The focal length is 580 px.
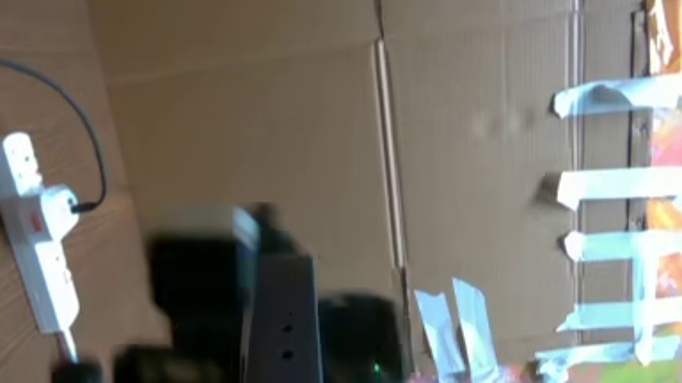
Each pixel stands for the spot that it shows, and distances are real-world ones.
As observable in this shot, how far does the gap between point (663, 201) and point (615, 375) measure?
13.14 inches

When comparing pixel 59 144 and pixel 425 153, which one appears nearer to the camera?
pixel 59 144

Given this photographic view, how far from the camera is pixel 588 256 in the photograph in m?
1.027

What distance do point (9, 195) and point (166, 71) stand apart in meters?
0.428

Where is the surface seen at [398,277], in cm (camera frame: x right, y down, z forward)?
(9.8, 15.1, 101.3)

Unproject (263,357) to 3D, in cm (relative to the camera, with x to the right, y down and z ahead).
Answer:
(-1.1, 2.4, 8.3)

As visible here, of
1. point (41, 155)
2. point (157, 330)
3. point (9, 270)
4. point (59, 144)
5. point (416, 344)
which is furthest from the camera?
point (416, 344)

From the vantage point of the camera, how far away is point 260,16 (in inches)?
35.40

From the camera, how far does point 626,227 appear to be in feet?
3.341

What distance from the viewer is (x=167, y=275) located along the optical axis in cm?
24.6

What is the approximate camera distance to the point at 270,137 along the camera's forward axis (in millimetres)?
941

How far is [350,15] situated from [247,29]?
15.9 centimetres

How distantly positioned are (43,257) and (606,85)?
852mm

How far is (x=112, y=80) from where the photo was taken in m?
0.905

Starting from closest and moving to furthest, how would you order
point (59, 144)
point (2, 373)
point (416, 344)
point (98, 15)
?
point (2, 373)
point (59, 144)
point (98, 15)
point (416, 344)

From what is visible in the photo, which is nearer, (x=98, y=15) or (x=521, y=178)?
(x=98, y=15)

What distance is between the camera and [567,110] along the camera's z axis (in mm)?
963

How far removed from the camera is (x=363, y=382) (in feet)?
0.785

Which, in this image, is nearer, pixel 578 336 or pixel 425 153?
pixel 425 153

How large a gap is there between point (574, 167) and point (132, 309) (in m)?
0.746

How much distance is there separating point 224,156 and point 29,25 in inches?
14.06

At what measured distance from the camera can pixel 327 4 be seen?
0.902 meters

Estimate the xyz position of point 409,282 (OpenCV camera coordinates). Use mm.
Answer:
(117, 161, 1017)
